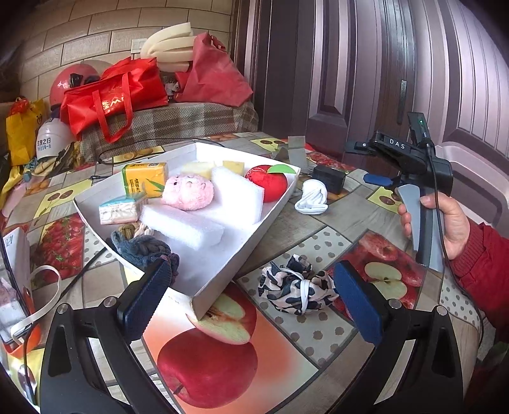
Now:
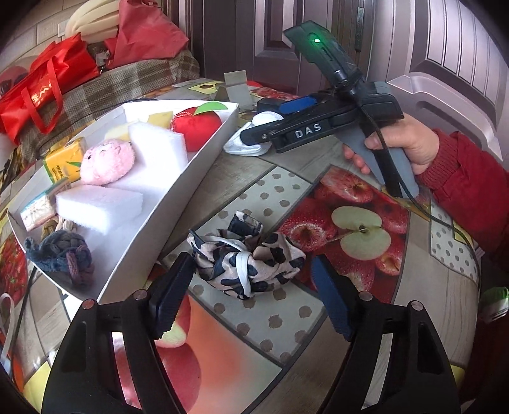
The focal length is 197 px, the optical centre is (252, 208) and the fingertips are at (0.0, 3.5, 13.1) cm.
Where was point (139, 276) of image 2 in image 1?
[219, 289]
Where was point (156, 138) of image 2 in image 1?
[242, 187]
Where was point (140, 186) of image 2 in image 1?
[219, 220]
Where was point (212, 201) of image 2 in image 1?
[277, 244]
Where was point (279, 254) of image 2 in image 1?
[325, 285]
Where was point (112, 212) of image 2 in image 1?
[205, 235]
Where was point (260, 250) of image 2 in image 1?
[315, 279]
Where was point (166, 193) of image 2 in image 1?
[253, 232]
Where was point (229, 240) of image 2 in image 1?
[294, 272]
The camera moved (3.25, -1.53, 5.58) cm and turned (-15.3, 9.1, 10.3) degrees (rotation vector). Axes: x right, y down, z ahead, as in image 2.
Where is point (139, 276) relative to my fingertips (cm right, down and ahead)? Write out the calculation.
In image 1: (219, 289)
Lens distortion: too large to triangulate
Estimated depth ≈ 11.3 cm
Right of the camera ≈ -7.7 cm
Down from the camera ≈ 4.6 cm
From the fingertips = (right, down, depth) - fingertips = (-7.7, 4.6, 11.3) - (0.0, 3.5, 13.1) = (-7.7, 1.1, -1.8) cm
Between the fingers? no
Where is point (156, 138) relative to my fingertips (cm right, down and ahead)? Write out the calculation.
In image 1: (242, 187)
Lens distortion: too large to triangulate
Estimated depth ≈ 16.8 cm
Right of the camera ≈ -9.4 cm
Down from the camera ≈ -6.9 cm
From the fingertips = (right, down, depth) - fingertips = (-9.4, -6.9, 16.8) - (0.0, 3.5, 13.1) = (-9.4, -10.4, 3.7) cm
Between the fingers? no
